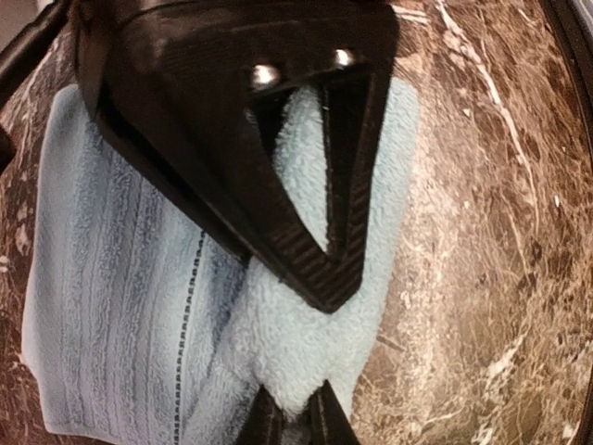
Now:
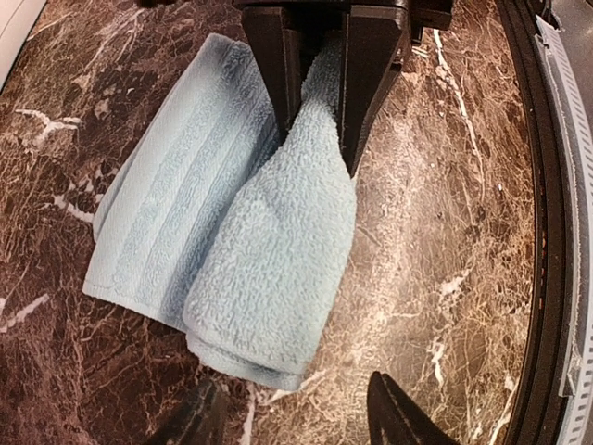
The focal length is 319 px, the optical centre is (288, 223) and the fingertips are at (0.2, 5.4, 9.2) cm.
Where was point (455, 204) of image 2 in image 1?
[502, 253]
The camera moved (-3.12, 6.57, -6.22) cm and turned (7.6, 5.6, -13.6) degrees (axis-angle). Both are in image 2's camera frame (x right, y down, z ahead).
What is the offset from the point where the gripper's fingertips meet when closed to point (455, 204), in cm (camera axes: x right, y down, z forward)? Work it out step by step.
Same point in image 1: (502, 253)
Lens distortion: too large to triangulate
Estimated depth ≈ 19.3 cm
Right of the camera ≈ 11.2 cm
Down from the camera ≈ -1.3 cm
Offset = (right, down, depth) - fingertips = (11.2, -1.3, 19.3) - (0.2, 5.4, 9.2) = (11.0, -6.7, 10.1) cm
Between the fingers? no
